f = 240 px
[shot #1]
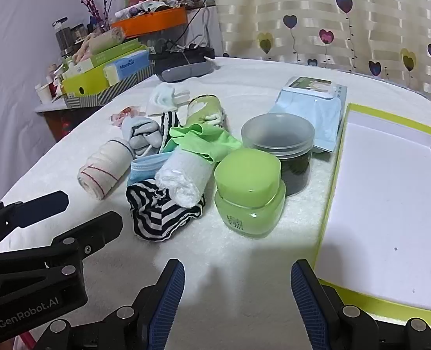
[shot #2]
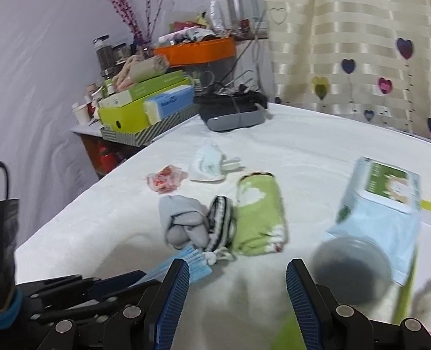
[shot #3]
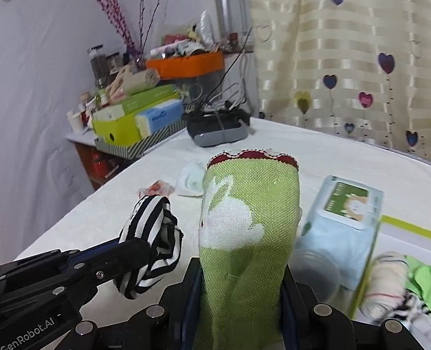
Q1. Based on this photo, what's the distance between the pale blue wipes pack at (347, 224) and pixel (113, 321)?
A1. approximately 298 mm

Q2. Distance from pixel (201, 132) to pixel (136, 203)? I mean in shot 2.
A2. approximately 247 mm

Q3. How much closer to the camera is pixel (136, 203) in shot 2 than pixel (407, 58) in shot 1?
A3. 142 mm

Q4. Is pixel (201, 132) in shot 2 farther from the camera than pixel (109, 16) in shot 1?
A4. no

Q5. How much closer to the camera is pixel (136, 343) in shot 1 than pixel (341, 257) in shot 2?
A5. 100 mm

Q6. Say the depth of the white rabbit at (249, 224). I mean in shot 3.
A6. approximately 100 mm

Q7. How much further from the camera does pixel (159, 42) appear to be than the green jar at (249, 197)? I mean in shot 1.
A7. approximately 651 mm

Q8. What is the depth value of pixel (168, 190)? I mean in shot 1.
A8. approximately 220 mm

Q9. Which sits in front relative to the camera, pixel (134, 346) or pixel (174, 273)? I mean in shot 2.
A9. pixel (134, 346)

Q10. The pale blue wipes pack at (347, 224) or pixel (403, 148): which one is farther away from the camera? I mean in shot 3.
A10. pixel (403, 148)

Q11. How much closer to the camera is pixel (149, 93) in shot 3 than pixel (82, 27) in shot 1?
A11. 280 mm

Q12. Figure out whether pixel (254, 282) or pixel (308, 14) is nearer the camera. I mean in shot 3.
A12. pixel (254, 282)

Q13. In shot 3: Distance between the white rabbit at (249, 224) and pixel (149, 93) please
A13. approximately 697 mm

